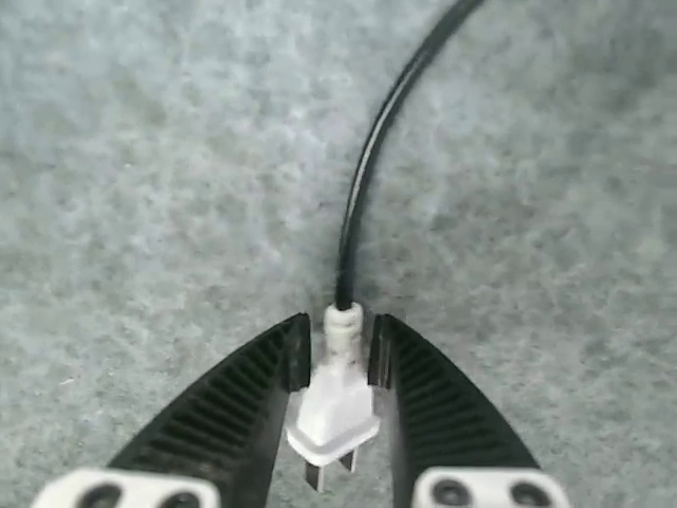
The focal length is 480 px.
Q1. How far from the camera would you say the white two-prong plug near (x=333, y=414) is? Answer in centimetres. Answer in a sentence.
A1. In camera coordinates, the white two-prong plug near (x=333, y=414) has a depth of 12.1 cm.

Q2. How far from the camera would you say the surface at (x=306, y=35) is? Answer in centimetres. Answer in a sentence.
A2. In camera coordinates, the surface at (x=306, y=35) has a depth of 9.3 cm.

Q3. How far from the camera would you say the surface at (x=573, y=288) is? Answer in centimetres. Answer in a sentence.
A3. In camera coordinates, the surface at (x=573, y=288) has a depth of 11.9 cm.

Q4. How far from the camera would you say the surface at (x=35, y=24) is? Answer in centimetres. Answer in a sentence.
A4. In camera coordinates, the surface at (x=35, y=24) has a depth of 9.3 cm.

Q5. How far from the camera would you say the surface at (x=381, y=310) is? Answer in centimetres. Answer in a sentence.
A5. In camera coordinates, the surface at (x=381, y=310) has a depth of 12.3 cm.

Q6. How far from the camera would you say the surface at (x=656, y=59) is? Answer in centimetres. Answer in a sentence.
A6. In camera coordinates, the surface at (x=656, y=59) has a depth of 9.3 cm.

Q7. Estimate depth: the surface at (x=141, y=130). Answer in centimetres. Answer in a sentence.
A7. Looking through the camera, the surface at (x=141, y=130) is about 10.3 cm away.

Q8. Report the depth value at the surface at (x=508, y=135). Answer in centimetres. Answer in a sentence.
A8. Measured from the camera, the surface at (x=508, y=135) is 10.1 cm away.

